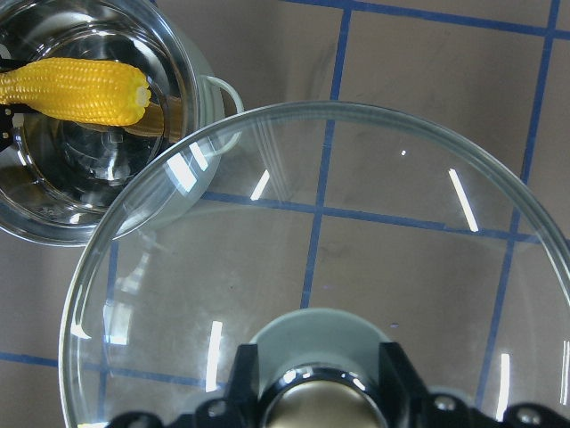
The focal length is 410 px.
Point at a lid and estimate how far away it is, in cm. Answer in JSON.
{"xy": [365, 211], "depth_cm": 49.5}
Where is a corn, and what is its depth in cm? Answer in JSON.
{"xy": [85, 91], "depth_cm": 32.8}
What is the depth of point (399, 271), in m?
0.502
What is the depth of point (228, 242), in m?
0.450
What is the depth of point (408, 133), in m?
0.195
